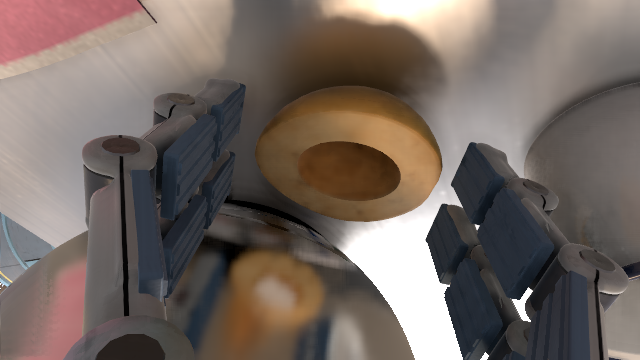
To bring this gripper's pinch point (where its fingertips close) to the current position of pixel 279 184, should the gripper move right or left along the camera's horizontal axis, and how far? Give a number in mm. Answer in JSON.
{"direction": "left", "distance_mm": 26}

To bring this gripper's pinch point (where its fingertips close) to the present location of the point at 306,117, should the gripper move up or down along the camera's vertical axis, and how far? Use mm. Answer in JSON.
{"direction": "up", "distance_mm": 25}

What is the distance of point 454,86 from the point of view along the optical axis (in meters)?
0.170

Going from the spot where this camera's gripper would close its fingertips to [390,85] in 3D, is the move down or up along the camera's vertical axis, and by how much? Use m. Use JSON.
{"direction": "up", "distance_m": 0.043}

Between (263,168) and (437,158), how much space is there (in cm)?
7.0

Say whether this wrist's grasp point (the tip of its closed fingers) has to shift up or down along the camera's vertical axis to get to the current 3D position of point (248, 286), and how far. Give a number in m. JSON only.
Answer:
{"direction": "down", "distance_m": 0.038}

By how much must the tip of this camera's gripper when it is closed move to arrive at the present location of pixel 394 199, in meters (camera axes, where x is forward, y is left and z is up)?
(0.025, -0.024, -0.006)

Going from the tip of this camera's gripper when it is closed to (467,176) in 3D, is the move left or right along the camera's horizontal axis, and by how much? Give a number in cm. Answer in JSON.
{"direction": "right", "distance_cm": 4.5}

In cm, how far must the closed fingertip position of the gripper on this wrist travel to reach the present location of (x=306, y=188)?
3.2

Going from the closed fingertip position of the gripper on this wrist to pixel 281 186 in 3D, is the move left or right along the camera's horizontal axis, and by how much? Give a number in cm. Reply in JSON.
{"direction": "left", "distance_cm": 2.5}

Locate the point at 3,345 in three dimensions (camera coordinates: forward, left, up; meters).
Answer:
(0.136, 0.106, -0.055)

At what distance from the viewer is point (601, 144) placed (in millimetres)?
147

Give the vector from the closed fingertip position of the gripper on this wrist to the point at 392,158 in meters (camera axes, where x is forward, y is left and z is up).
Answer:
(0.007, -0.019, 0.010)

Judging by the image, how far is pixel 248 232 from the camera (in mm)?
182

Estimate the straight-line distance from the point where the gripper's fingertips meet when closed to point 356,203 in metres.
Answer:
0.033

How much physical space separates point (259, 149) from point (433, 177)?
0.070 metres

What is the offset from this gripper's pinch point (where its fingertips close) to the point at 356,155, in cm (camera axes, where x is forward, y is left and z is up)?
(3.0, -0.8, 1.3)

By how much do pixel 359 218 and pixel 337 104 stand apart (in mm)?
64

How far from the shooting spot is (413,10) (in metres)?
0.148

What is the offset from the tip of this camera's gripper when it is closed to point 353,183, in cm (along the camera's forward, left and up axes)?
(3.3, -0.7, 0.1)
